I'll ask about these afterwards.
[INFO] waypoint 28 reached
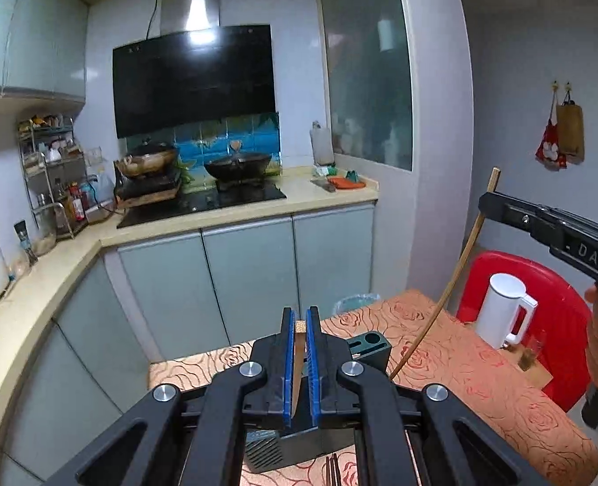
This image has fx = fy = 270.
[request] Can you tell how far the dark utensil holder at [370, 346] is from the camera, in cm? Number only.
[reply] 29.9
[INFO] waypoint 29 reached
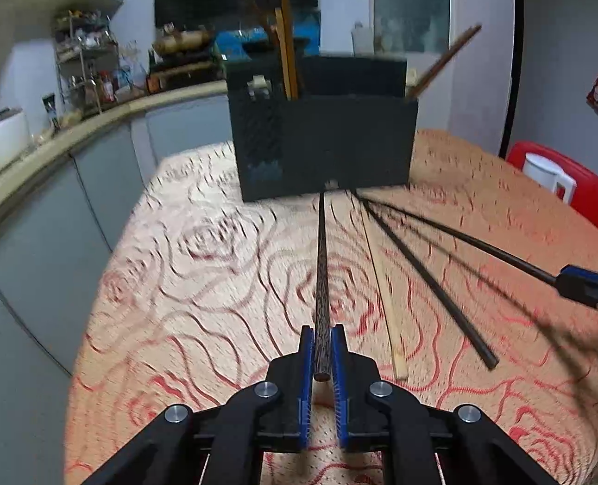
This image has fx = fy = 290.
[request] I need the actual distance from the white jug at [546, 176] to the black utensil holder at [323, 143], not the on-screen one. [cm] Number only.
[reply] 70.0
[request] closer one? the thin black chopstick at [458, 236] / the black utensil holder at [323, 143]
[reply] thin black chopstick
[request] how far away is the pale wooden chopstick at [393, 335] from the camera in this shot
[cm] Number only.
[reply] 16.8
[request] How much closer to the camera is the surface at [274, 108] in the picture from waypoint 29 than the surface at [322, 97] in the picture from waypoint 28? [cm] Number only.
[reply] 119.4
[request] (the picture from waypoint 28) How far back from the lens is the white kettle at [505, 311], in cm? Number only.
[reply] 63.3
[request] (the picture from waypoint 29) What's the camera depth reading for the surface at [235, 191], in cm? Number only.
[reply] 35.0
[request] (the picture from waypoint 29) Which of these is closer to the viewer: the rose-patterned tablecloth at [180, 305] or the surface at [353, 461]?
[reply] surface at [353, 461]
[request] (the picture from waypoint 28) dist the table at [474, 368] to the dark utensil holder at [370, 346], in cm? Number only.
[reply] 29.8
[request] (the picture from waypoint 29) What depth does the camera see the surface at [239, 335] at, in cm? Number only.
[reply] 17.7
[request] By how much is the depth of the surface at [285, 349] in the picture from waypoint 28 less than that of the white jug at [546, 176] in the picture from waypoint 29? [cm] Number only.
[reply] 45.6
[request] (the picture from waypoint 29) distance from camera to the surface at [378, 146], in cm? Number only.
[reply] 30.5
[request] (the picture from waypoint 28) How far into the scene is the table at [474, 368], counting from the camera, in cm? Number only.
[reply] 40.4
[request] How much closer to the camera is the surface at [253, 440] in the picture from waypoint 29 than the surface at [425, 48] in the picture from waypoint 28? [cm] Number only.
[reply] 62.6
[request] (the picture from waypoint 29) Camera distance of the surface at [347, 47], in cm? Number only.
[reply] 136.8
